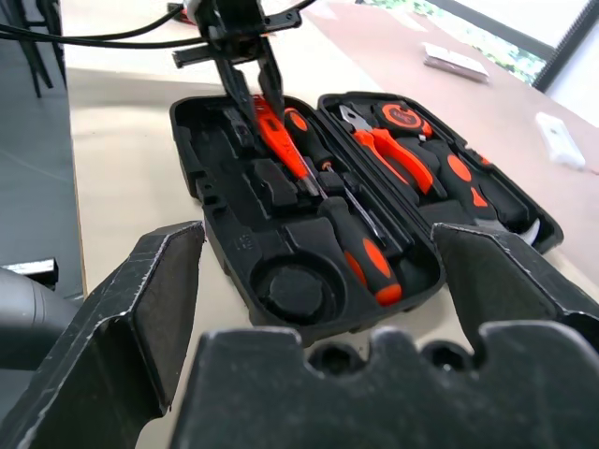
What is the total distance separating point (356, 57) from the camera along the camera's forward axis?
0.622 meters

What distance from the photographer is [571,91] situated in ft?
2.283

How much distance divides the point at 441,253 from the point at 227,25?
0.265 m

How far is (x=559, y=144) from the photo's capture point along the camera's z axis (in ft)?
1.858

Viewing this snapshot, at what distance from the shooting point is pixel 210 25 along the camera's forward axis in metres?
0.297

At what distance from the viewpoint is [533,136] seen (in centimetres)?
57.6

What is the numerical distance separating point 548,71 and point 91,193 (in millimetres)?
848

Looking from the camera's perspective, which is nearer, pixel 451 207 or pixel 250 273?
pixel 250 273

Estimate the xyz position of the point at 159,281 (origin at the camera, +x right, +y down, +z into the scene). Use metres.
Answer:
(-0.025, 0.010, 0.067)

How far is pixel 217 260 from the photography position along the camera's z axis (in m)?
0.253

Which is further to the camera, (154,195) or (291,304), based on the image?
(154,195)

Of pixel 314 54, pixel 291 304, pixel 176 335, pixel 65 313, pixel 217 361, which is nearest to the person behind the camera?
pixel 217 361

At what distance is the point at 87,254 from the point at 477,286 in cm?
22.9

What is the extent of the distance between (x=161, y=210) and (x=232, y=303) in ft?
0.310

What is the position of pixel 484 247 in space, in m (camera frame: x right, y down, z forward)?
(0.040, 0.005, 0.077)

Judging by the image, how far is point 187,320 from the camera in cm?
8.2

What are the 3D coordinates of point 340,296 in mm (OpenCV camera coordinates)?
(29, 46, 231)

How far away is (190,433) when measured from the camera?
0.041 m

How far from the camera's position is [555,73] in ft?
2.360

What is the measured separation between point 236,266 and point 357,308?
79mm

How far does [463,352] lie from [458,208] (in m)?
0.296

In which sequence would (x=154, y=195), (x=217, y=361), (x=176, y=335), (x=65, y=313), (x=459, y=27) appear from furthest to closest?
(x=459, y=27) → (x=65, y=313) → (x=154, y=195) → (x=176, y=335) → (x=217, y=361)
